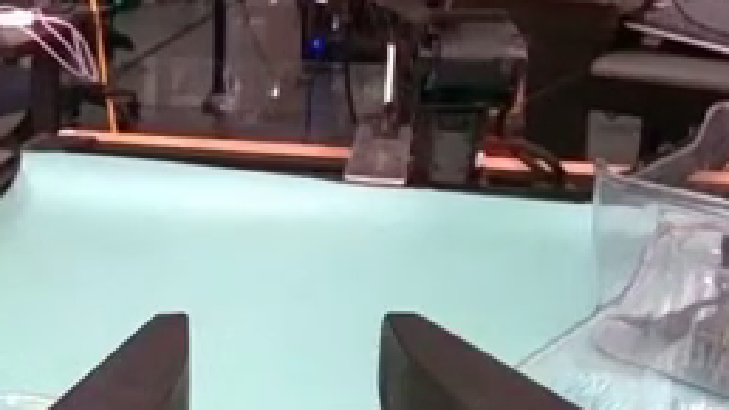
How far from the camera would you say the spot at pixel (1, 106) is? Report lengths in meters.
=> Maybe 2.675 meters.
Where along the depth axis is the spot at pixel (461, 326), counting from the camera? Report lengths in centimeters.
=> Looks like 55.9 centimeters.
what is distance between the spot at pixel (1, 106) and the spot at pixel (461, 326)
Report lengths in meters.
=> Roughly 2.447 meters in a straight line.
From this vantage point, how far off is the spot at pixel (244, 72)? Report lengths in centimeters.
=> I'd say 335.8 centimeters.
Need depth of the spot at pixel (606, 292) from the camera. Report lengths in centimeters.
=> Roughly 55.3 centimeters.
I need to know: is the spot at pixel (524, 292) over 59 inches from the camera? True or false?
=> False
